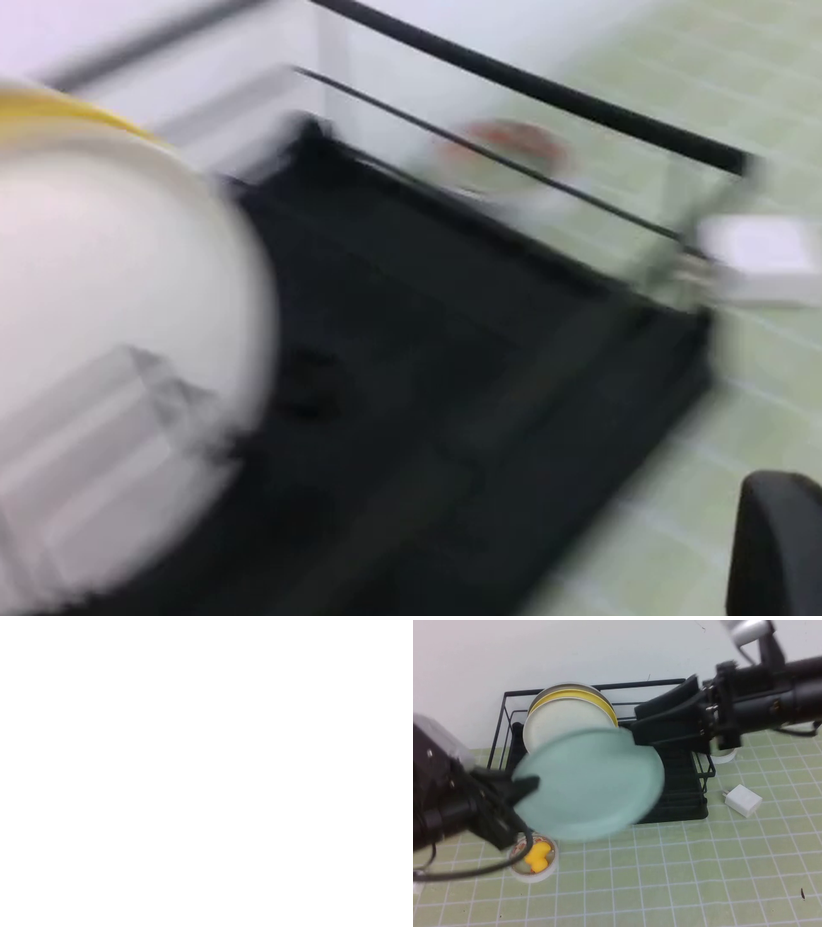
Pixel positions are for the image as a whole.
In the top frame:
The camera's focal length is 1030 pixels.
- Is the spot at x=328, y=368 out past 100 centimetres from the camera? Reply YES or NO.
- NO
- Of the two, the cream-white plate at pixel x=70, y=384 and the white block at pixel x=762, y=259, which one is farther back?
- The white block
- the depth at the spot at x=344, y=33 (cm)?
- 62.2 centimetres
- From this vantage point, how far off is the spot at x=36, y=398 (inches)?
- 16.2 inches
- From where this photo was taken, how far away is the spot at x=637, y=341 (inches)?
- 21.1 inches
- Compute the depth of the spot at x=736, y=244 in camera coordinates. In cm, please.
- 63.4 centimetres
